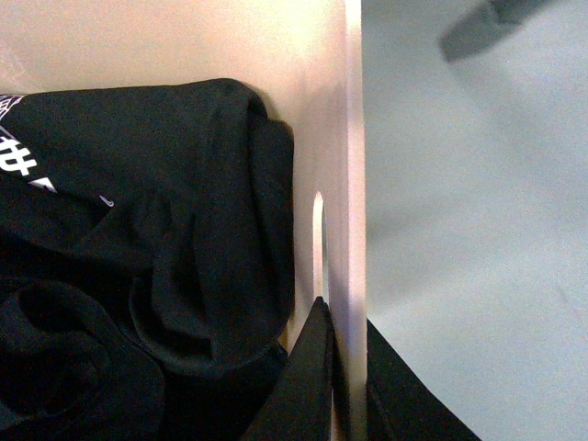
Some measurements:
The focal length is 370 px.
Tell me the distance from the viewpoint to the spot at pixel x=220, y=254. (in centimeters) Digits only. 16.6
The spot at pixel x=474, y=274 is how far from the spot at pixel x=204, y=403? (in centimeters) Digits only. 27.6
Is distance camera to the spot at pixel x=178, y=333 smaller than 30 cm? Yep
